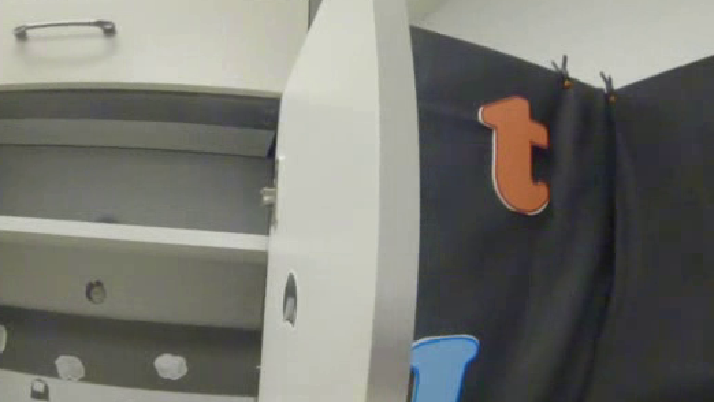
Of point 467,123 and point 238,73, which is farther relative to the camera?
point 467,123

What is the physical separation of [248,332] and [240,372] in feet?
0.232

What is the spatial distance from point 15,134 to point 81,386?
439mm

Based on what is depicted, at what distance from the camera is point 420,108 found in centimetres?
78.8

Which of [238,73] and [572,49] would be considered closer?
[238,73]

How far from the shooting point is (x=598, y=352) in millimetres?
785

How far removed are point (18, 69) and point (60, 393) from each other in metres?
0.527

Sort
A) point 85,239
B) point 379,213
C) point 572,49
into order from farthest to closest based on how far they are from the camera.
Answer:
point 572,49, point 85,239, point 379,213

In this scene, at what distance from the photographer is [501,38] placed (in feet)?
5.345

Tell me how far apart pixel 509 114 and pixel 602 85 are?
494 millimetres

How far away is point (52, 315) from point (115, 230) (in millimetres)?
332

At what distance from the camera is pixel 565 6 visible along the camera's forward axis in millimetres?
1295

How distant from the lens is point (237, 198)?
2.016 ft

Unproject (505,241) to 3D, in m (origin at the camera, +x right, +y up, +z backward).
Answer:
(0.278, -0.077, -0.780)

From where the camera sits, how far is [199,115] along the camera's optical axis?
1.380 feet

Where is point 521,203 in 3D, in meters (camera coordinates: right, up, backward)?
(0.317, 0.003, -0.798)

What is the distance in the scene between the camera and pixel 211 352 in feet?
1.894

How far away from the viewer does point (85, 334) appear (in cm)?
52.1

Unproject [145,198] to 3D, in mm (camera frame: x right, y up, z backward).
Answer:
(-300, 9, -573)

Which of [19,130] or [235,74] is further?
[19,130]

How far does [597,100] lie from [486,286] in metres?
0.618

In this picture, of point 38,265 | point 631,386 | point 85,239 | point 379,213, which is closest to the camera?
point 379,213

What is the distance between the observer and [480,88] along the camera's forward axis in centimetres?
85.5
